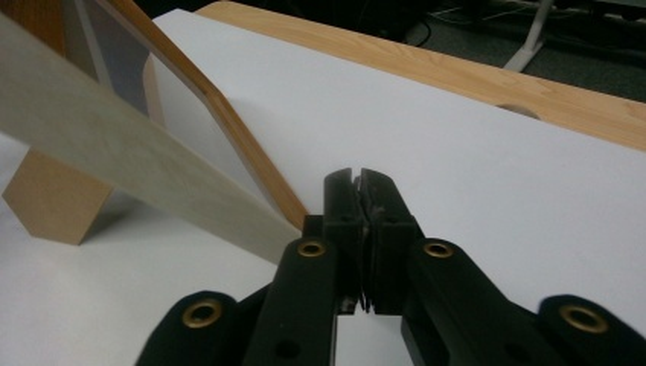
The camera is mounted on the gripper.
pixel (622, 238) or pixel (137, 206) nearer camera: Pixel (622, 238)
deeper object, pixel (596, 197) vs pixel (418, 49): Pixel (418, 49)
pixel (418, 49) distance from pixel (622, 238): 31 cm
pixel (599, 67) depth value: 133 cm
pixel (639, 246) camera distance: 21 cm
measured depth of pixel (64, 141): 7 cm
